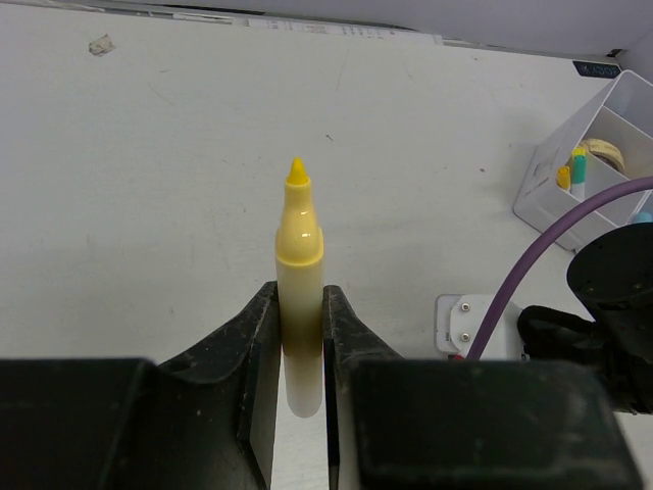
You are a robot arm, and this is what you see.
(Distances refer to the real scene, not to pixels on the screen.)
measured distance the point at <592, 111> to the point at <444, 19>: 276 mm
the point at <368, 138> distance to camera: 483 mm
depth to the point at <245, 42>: 490 mm
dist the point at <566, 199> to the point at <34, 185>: 539 mm
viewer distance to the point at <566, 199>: 442 mm
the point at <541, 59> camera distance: 648 mm
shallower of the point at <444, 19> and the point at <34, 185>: The point at <34, 185>
